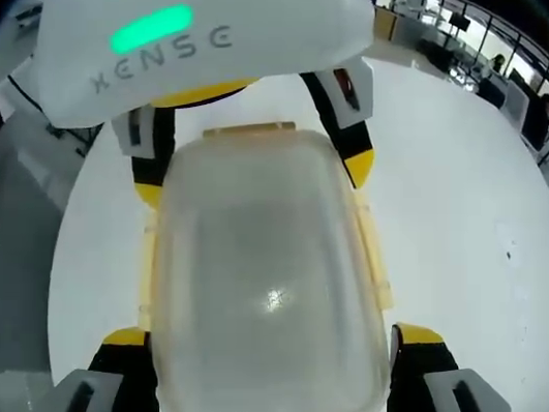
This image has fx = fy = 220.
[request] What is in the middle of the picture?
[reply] A plastic container with a translucent lid
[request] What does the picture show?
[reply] Gripper fingers with yellow tips surround a translucent-lidded plastic container with pale yellow clips on a white table, with an office-like area in the background.
[request] Give an estimate of the distance between the table at pixel column 454, row 207 and the spot at pixel column 339, row 145. Report lengths in cm.
[reply] 20.0
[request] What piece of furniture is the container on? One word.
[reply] Table
[request] Checking: how far is the table at pixel column 454, row 207 from my camera right now, in cm?
[reply] 19.7
